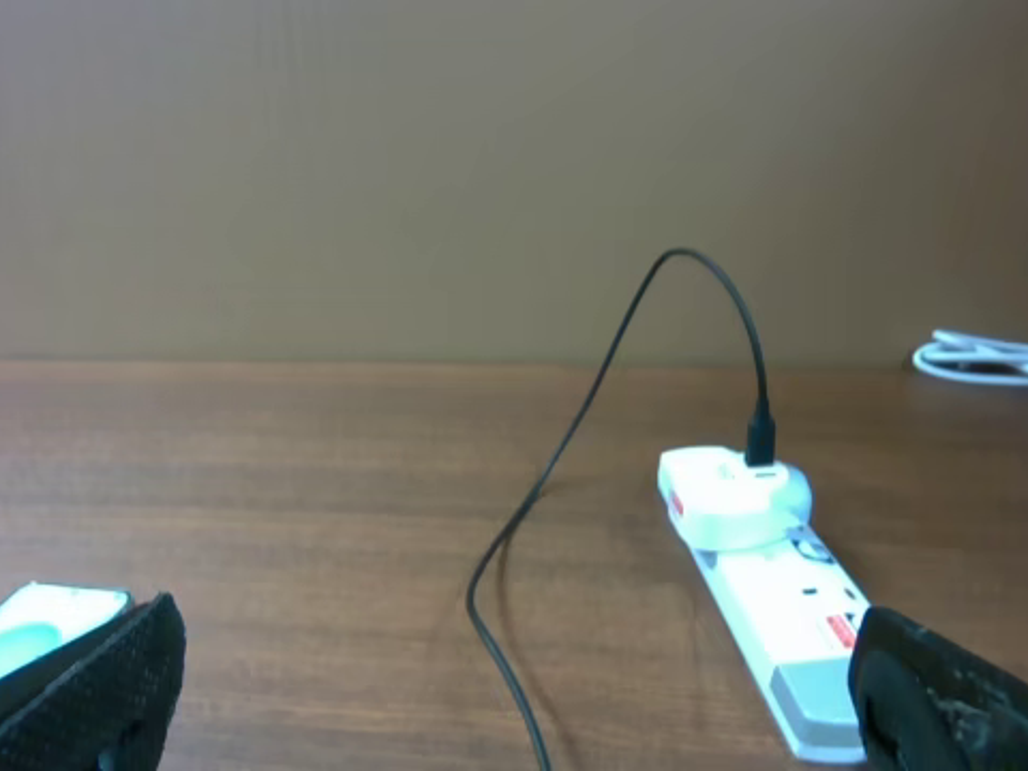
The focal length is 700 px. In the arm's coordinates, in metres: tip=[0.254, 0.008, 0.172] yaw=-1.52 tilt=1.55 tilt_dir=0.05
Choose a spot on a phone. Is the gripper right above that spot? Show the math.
Phone: pixel (46, 613)
Going straight down, the gripper lands: below the picture
Gap right in the picture ≈ -0.246 m
Gap up in the picture ≈ 0.196 m
Picture right, in the arm's axes = (cos(yaw), sin(yaw)) = (cos(-1.52), sin(-1.52)) = (0.051, -0.999)
Picture up, in the arm's axes = (-sin(yaw), cos(yaw)) = (0.999, 0.051)
Move = gap right * picture right + gap up * picture up = -0.246 * (0.051, -0.999) + 0.196 * (0.999, 0.051) = (0.183, 0.256) m
Target = tip + move = (0.254, 0.008) + (0.183, 0.256) = (0.437, 0.264) m
Length of the move = sqrt(0.183^2 + 0.256^2) = 0.315 m
Lined up (within 0.02 m)? 0.315 >= 0.02, so no
